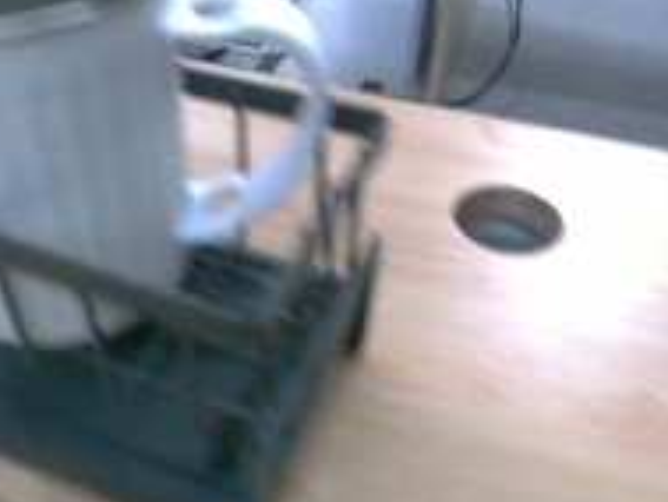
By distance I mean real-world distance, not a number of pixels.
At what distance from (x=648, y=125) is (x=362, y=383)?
5.702 ft

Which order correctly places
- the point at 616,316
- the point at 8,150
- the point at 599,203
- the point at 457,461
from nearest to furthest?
the point at 8,150 → the point at 457,461 → the point at 616,316 → the point at 599,203

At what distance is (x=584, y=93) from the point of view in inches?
75.67

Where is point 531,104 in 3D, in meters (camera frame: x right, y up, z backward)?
(0.467, 0.346, -1.875)

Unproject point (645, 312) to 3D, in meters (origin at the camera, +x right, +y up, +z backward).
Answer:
(0.122, -0.025, -0.307)

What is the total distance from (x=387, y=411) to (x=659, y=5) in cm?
237.0

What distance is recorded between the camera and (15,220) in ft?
0.63

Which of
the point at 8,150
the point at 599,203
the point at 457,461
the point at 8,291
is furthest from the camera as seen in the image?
the point at 599,203

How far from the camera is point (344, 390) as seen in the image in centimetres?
27.1

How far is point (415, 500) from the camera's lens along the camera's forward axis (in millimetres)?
240

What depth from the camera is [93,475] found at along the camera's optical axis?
0.22 m

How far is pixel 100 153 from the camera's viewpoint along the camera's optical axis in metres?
0.19

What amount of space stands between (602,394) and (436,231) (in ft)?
0.33

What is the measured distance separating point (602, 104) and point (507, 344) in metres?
1.74

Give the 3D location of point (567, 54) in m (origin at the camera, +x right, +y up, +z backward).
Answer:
(0.603, 0.507, -2.062)

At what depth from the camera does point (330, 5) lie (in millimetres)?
2144

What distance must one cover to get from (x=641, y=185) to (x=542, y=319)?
4.37 inches

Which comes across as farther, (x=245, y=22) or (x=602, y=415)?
(x=602, y=415)

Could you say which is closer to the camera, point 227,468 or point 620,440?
point 227,468

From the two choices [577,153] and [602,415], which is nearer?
[602,415]

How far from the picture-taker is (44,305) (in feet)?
0.71

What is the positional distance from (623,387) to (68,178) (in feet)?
0.66

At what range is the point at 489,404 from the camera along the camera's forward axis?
270 mm
